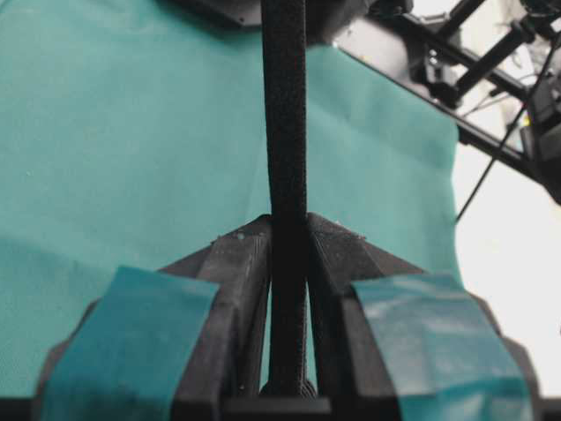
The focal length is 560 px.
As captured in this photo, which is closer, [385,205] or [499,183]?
[385,205]

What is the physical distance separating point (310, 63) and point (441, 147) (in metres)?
0.182

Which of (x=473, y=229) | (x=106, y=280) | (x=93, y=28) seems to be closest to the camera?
(x=106, y=280)

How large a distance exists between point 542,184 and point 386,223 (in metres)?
0.309

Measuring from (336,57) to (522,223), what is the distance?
295 mm

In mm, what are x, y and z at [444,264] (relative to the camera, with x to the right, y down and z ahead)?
(156, 51, 537)

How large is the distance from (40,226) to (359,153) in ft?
1.049

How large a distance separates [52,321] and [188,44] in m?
0.295

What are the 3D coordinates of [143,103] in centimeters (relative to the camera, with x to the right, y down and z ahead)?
(-11.0, -8.6, 44.9)

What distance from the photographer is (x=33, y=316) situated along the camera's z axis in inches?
12.68

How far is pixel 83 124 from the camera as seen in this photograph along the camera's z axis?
16.05 inches

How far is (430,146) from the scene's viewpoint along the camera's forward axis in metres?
0.638

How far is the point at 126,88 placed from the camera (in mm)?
448

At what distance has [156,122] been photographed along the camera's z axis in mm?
445

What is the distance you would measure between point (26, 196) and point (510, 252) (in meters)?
0.496

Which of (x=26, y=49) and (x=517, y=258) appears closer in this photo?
(x=26, y=49)

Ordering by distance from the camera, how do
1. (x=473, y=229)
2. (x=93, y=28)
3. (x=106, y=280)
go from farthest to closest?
(x=473, y=229) > (x=93, y=28) > (x=106, y=280)

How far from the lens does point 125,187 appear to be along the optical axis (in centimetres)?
39.8

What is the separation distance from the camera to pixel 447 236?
1.855 ft

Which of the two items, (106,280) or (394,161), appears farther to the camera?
(394,161)

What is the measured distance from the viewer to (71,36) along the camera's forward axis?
447mm

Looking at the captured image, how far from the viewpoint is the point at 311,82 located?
0.581 metres

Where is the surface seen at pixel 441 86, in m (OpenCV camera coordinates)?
(0.206, -0.158, 0.720)
